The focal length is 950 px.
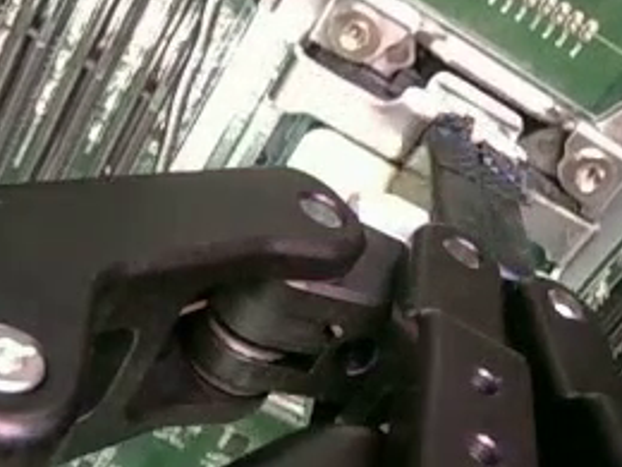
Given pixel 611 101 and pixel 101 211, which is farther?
pixel 611 101

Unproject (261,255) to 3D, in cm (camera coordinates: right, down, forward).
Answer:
(-0.5, 0.2, 10.3)

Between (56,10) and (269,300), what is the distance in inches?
2.96

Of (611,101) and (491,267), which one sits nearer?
(491,267)

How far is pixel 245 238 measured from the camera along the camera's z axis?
0.102 m

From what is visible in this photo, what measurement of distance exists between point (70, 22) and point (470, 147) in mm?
68

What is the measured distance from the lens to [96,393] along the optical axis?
0.315 feet

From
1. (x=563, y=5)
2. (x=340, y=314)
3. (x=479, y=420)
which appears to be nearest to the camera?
(x=479, y=420)

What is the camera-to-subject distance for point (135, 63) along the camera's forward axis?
0.161 metres

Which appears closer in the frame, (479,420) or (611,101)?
(479,420)

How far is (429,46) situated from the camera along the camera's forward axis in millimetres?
150

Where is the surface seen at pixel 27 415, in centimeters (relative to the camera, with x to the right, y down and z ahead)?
(-2.0, 1.3, 6.8)

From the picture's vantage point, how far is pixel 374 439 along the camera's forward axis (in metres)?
0.087

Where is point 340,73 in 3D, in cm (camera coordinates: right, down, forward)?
(0.5, -2.6, 15.3)

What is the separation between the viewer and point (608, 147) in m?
0.156

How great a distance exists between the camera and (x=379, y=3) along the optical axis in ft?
0.494

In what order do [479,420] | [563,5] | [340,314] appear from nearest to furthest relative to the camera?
[479,420] → [340,314] → [563,5]

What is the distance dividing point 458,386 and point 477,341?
0.011m

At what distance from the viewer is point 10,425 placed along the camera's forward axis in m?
0.067

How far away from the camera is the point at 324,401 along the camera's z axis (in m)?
0.115

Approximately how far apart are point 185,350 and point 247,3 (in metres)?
0.067

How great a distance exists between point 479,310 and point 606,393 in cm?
1.8
